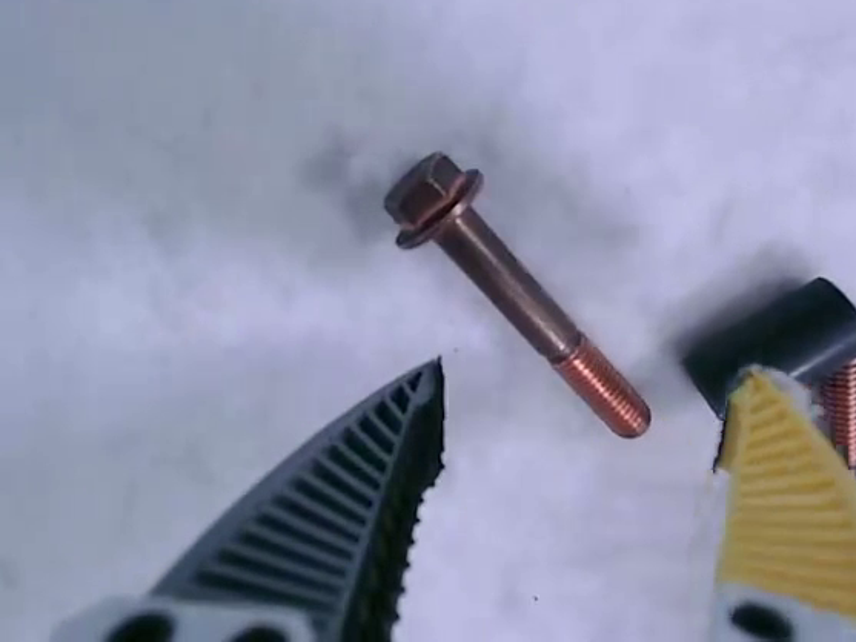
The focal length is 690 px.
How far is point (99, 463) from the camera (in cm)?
14.7
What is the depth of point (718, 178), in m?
0.133
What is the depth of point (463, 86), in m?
0.125
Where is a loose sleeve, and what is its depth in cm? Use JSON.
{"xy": [783, 337], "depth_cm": 13.5}
